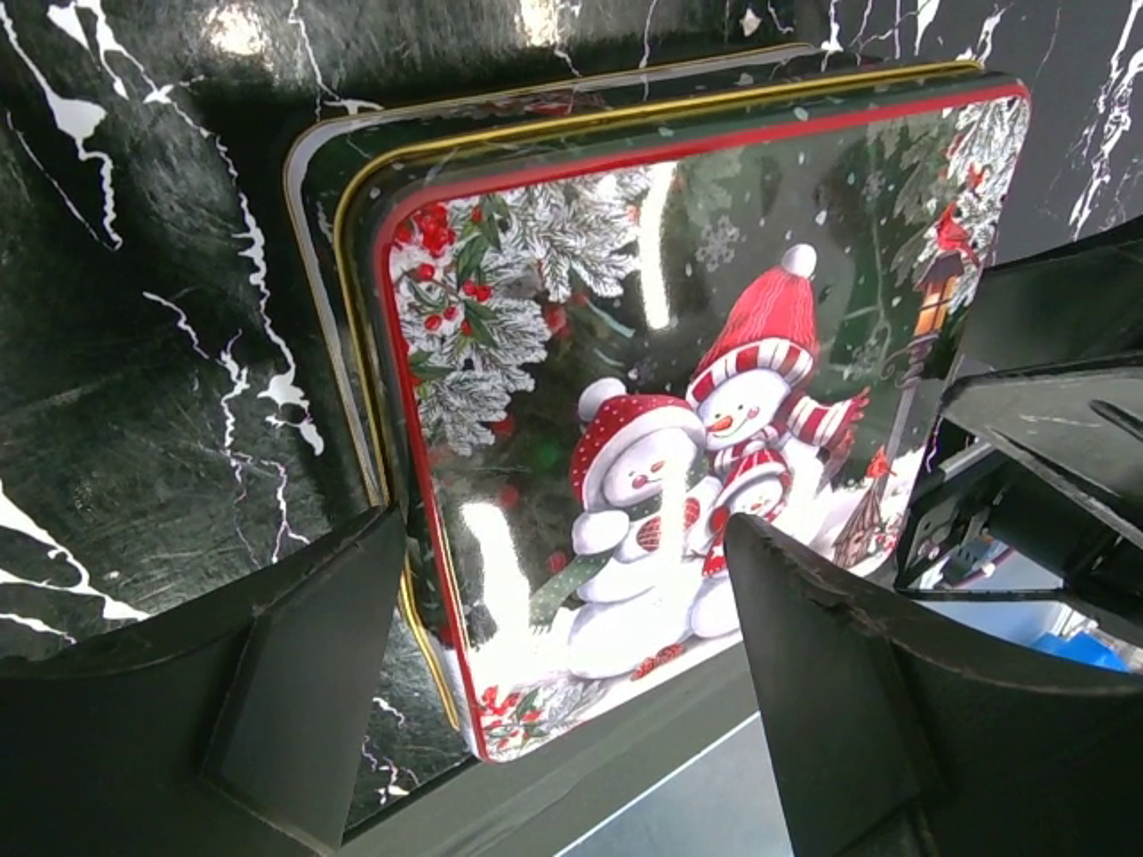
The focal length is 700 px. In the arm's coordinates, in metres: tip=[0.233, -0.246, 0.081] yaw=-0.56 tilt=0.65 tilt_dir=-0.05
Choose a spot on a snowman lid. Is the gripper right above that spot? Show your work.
Snowman lid: pixel (620, 418)
Going straight down, the gripper lands at: (544, 504)
Offset right in the image ≈ 0.019 m
Offset up in the image ≈ 0.018 m
Image right, in the arm's axes = (cos(yaw), sin(yaw)) = (cos(-0.56), sin(-0.56)) = (0.847, -0.531)
Image up, in the arm's axes = (-sin(yaw), cos(yaw)) = (0.531, 0.847)
Move = offset right × image right + offset up × image up = 0.019 × (0.847, -0.531) + 0.018 × (0.531, 0.847) = (0.026, 0.005) m
Target = tip + move = (0.233, -0.246) + (0.026, 0.005) = (0.259, -0.241) m
Length of the move = √(0.026² + 0.005²) = 0.026 m
Lined up (within 0.02 m)? 0.026 ≥ 0.02, so no
